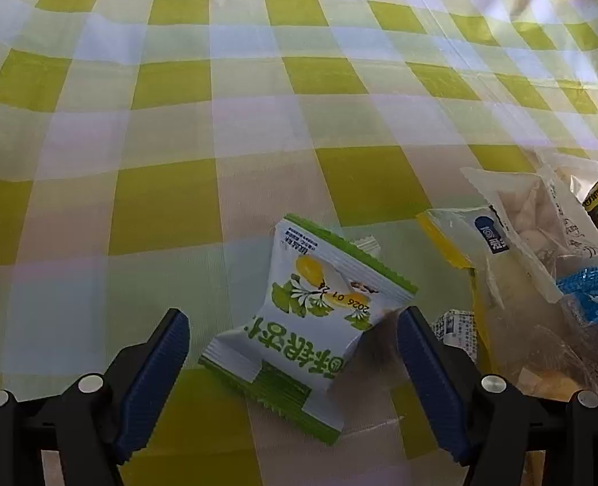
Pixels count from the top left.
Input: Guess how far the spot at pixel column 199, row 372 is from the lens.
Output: 129 millimeters
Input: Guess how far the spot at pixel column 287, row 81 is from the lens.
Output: 235 millimeters
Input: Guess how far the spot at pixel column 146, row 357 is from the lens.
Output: 86 millimeters
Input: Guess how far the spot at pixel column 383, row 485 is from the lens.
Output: 111 millimeters
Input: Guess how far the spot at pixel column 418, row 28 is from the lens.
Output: 312 millimeters
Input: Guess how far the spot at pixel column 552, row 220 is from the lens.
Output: 119 millimeters
